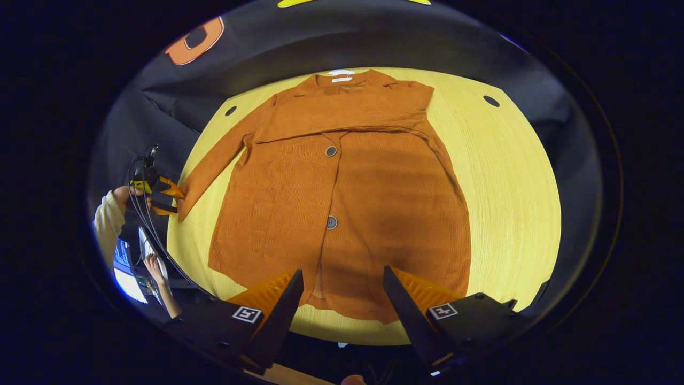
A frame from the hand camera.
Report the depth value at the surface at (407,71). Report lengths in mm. 366 mm
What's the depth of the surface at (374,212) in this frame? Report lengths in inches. 9.6 in
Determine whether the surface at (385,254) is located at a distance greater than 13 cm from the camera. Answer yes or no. Yes
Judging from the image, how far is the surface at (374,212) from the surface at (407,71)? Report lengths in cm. 50.2 cm
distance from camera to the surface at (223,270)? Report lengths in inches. 10.1 in
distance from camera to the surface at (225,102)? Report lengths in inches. 19.8 in
